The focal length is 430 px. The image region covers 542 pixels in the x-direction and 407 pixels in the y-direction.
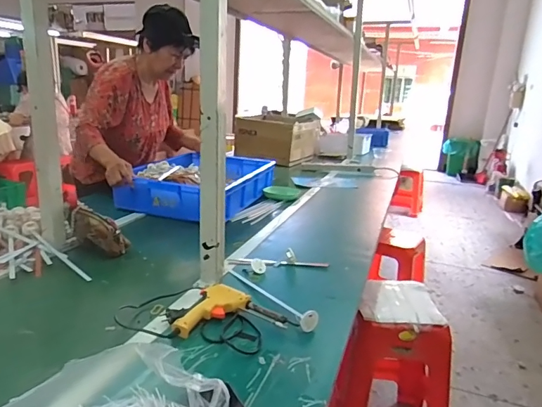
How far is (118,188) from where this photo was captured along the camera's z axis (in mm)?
1434

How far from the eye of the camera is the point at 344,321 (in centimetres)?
84.8

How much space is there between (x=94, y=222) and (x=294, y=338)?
23.07 inches

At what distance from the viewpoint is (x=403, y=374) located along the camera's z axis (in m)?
1.706

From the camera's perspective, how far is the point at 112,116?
1632mm

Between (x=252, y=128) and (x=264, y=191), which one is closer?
(x=264, y=191)

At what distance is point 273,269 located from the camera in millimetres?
1058

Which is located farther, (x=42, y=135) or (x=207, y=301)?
(x=42, y=135)

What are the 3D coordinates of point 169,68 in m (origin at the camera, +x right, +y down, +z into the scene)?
(-0.414, -0.551, 1.725)

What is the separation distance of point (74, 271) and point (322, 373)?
2.083 ft

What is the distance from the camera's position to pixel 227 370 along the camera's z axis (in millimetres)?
658

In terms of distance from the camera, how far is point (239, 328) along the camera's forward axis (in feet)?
2.506

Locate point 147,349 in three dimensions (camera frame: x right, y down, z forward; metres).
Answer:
(-0.136, 0.162, 0.464)

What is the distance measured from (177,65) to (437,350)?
1.405 m

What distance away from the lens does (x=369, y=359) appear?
1.351 meters

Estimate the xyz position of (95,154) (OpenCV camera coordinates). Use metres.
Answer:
(-0.628, -0.174, 1.503)

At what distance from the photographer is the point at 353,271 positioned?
105.2 cm

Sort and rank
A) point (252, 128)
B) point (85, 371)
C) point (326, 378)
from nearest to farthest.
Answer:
point (85, 371) → point (326, 378) → point (252, 128)

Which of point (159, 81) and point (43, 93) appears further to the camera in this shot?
point (159, 81)

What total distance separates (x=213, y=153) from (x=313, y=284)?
39.0cm

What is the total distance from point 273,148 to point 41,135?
172.9 cm

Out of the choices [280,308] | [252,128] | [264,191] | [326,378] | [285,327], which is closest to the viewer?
[326,378]

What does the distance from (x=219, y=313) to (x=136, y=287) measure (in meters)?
0.254
